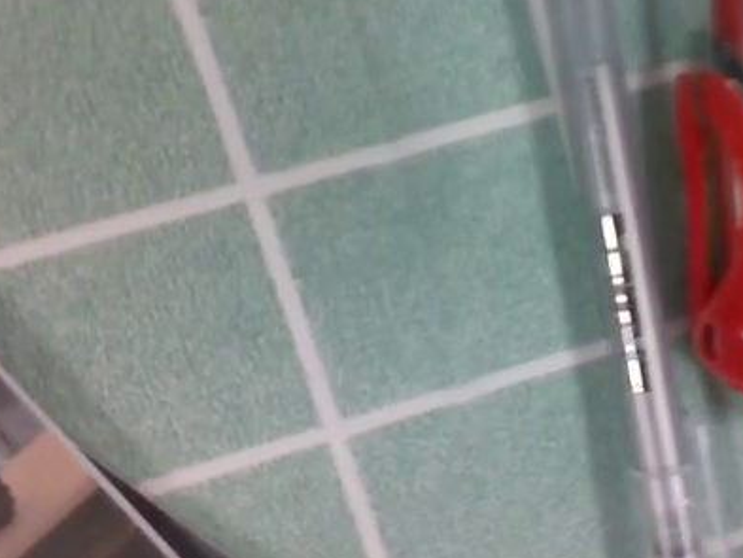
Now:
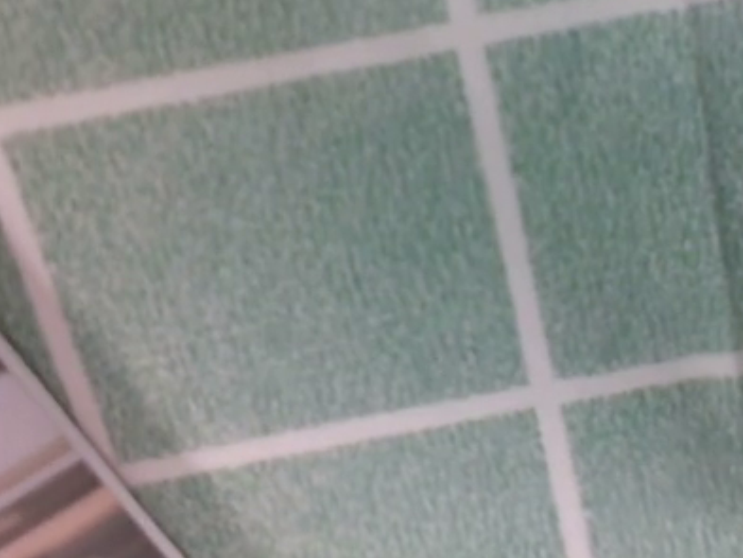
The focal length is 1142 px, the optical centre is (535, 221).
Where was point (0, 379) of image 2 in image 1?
out of view
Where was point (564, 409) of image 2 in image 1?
[269, 199]
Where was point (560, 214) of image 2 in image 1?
[243, 44]
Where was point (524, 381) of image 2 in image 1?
[232, 179]
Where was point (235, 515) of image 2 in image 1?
[17, 307]
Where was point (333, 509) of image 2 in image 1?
[96, 297]
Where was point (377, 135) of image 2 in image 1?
out of view
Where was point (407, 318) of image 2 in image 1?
[135, 135]
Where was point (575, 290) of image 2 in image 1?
[263, 103]
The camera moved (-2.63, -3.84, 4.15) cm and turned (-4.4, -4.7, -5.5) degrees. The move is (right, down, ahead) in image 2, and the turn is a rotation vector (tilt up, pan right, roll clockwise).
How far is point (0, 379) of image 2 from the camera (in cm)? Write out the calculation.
Same point in image 1: out of view, so can't triangulate
Depth by eye ≈ 11.5 cm
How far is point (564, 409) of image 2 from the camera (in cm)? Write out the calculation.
Same point in image 1: (269, 199)
Lens distortion: small
Corrected for the turn = (269, 199) rotated by (4.4, 4.7, 5.5) degrees = (372, 91)
Disparity in y = 91 − 409 = -318 px
Pixels from centre = 91 − 221 = -130 px
Depth = (focal length × move down − pixels from centre × move ahead) / disparity = (1142 × (-3.84) − (-130) × 4.15) / (-318) = (-4385.28 − (-539.5)) / (-318) = -3845.78 / (-318) = 12.1 cm
